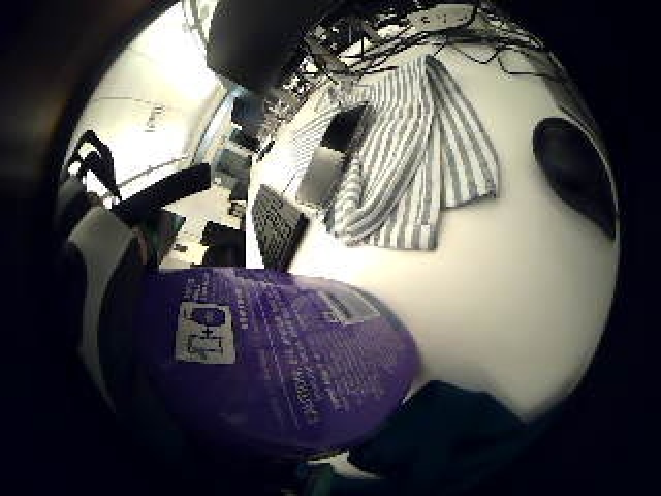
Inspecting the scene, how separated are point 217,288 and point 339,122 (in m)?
0.220

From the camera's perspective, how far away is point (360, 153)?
0.146 m

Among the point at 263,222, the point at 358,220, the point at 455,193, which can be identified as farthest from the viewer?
the point at 263,222

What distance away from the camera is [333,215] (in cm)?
14.9

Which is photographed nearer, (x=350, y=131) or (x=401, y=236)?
(x=401, y=236)

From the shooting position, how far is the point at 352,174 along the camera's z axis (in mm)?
138

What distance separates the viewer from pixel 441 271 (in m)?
0.085

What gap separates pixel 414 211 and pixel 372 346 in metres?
0.089

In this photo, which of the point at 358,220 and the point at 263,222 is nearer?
the point at 358,220

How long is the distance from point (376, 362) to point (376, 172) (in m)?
0.137

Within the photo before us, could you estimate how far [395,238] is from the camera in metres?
0.107

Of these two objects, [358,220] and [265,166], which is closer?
[358,220]

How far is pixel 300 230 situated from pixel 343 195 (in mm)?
84

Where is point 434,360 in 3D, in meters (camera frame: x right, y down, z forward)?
(0.062, 0.076, 0.069)

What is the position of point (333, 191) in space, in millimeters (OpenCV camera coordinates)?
(-2, -48, 152)

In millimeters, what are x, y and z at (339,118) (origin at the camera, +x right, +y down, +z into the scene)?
(6, -164, 179)

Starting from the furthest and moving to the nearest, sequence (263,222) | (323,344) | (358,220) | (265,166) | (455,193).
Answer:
1. (265,166)
2. (263,222)
3. (358,220)
4. (455,193)
5. (323,344)

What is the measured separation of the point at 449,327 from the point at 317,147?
9.23 inches

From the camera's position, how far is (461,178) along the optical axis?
0.082m

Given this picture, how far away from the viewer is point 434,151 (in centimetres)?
9.6

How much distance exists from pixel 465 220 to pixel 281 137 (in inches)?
20.17

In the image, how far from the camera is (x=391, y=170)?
11.0 cm

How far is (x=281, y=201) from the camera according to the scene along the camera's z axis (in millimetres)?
238
